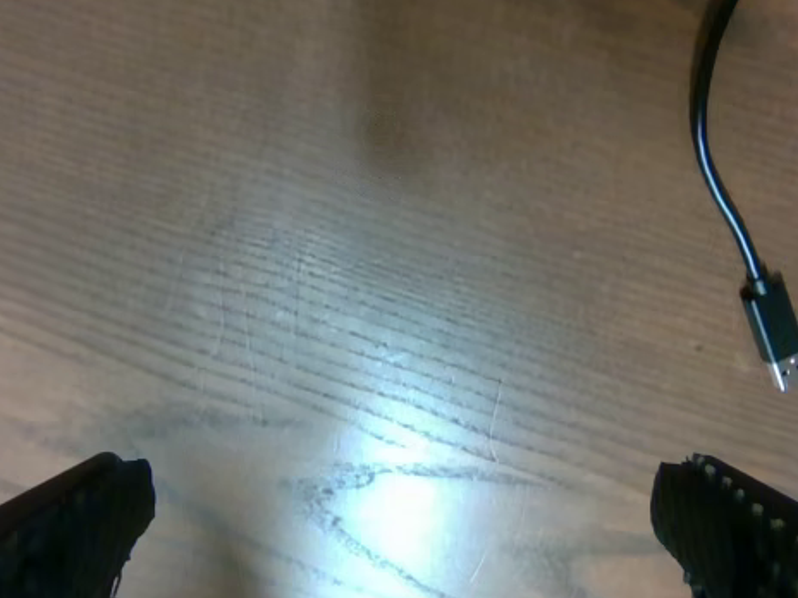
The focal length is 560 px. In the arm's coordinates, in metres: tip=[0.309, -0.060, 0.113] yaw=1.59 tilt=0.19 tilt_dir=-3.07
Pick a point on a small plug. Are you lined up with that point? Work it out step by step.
Small plug: at (774, 327)
Spot straight below the gripper: (408, 292)
Error right in the picture ~ 0.141 m
Error up in the picture ~ -0.011 m
Picture right, in the arm's axes = (cos(yaw), sin(yaw)) = (cos(1.59), sin(1.59)) = (-0.019, 1.000)
Picture up, in the arm's axes = (-sin(yaw), cos(yaw)) = (-1.000, -0.019)
Move = error right * picture right + error up * picture up = 0.141 * (-0.019, 1.000) + (-0.011) * (-1.000, -0.019) = (0.008, 0.141) m
New position = tip + move = (0.309, -0.060) + (0.008, 0.141) = (0.317, 0.081) m
Length of the move = sqrt(0.008**2 + 0.141**2) = 0.141 m
Lined up (within 0.02 m)? 0.141 >= 0.02, so no
